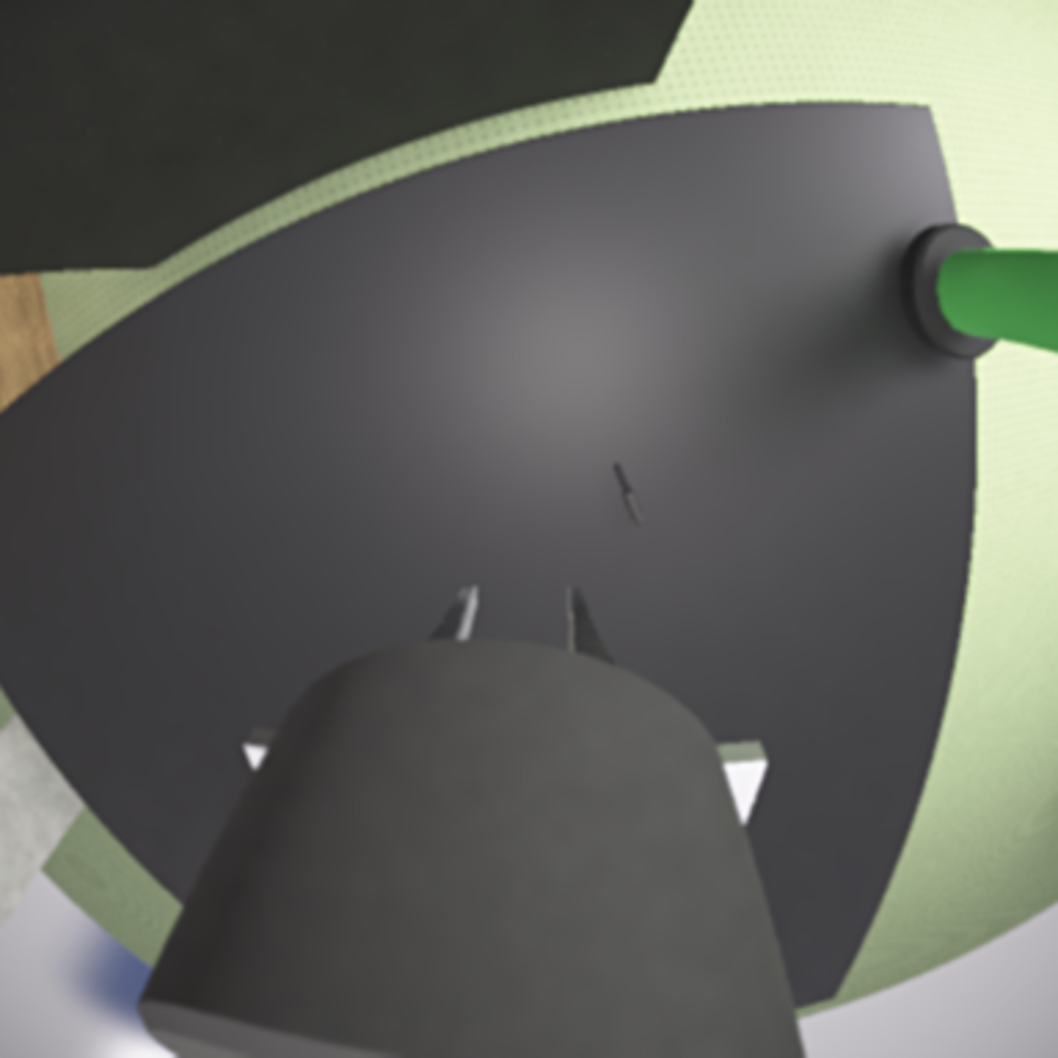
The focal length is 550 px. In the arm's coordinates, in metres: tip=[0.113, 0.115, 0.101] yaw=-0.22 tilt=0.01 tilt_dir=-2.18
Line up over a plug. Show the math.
Plug: at (629, 497)
Going straight down, the gripper lands at: (539, 449)
Gap right in the picture ≈ 0.054 m
Gap up in the picture ≈ -0.027 m
Picture right, in the arm's axes = (cos(yaw), sin(yaw)) = (cos(-0.22), sin(-0.22)) = (0.976, -0.218)
Picture up, in the arm's axes = (-sin(yaw), cos(yaw)) = (0.218, 0.976)
Move = gap right · picture right + gap up · picture up = 0.054 · (0.976, -0.218) + (-0.027) · (0.218, 0.976) = (0.047, -0.038) m
Target = tip + move = (0.113, 0.115) + (0.047, -0.038) = (0.160, 0.077) m
Length of the move = √(0.047² + (-0.038)²) = 0.060 m
Lined up already (within 0.02 m)? 0.060 ≥ 0.02, so no
